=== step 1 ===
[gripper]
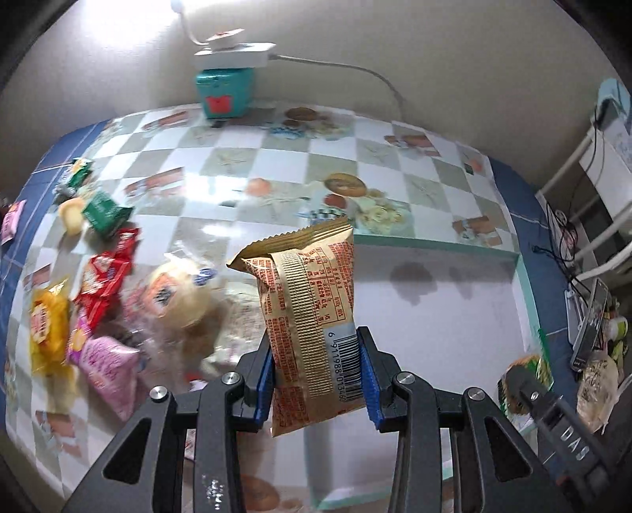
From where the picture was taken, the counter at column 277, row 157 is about 0.286 meters away.
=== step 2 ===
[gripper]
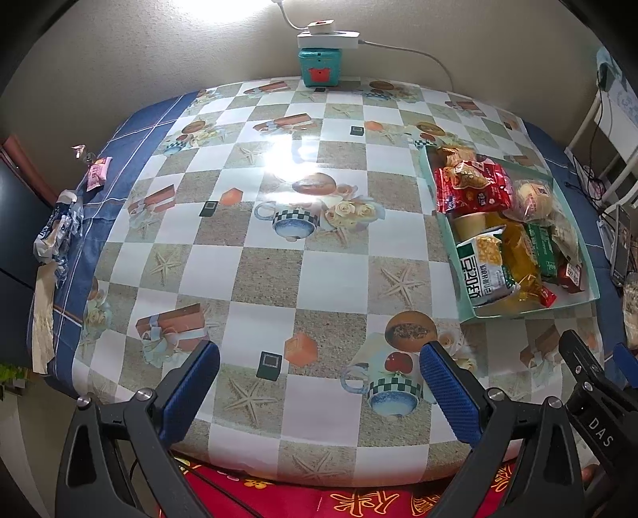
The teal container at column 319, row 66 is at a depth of 0.348 meters.
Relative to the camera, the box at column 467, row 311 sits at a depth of 0.194 meters.
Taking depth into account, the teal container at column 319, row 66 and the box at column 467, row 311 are 0.481 meters apart.
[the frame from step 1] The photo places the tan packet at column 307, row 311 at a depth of 0.098 meters.
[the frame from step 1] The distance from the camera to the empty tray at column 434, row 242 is 0.225 meters.
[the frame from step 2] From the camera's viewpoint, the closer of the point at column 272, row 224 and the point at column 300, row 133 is the point at column 272, row 224.
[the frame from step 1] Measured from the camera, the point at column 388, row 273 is 0.234 meters away.
